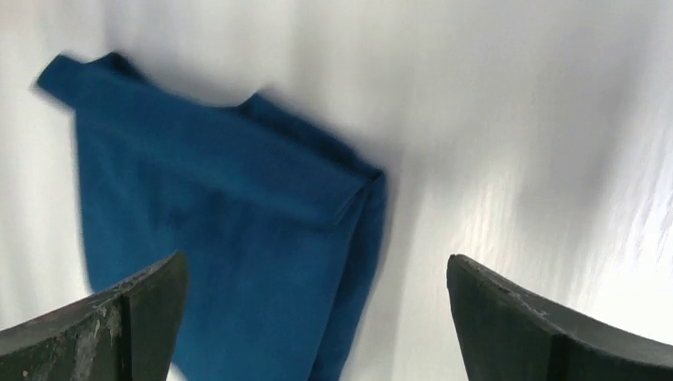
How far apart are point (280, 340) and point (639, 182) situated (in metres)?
0.175

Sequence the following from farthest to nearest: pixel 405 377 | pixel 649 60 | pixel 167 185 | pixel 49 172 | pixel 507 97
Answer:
1. pixel 49 172
2. pixel 167 185
3. pixel 405 377
4. pixel 507 97
5. pixel 649 60

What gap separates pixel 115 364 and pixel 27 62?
379 mm

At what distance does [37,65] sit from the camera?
360 mm

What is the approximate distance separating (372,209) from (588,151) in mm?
97

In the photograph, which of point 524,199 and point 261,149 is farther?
point 261,149

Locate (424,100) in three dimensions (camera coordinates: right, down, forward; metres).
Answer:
(0.040, -0.041, 0.199)

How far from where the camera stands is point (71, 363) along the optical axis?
0.257 feet

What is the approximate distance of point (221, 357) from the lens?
0.257 meters

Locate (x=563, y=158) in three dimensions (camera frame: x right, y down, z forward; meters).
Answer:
(0.091, -0.013, 0.175)

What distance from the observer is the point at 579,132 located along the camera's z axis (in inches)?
6.69

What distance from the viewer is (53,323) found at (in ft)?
0.282

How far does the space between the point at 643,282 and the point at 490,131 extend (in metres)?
0.084

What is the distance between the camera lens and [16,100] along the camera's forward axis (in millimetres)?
392

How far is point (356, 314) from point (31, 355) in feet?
0.614

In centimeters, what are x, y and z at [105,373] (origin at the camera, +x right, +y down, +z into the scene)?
(-5.0, 4.0, 9.1)

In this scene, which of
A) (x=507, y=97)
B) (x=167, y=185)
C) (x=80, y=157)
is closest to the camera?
(x=507, y=97)

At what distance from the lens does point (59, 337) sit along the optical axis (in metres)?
0.077

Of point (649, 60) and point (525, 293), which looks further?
point (649, 60)

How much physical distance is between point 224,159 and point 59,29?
0.751 feet

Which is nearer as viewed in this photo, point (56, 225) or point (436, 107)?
point (436, 107)

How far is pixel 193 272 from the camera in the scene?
0.262 metres

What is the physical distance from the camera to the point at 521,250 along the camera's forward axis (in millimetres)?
190
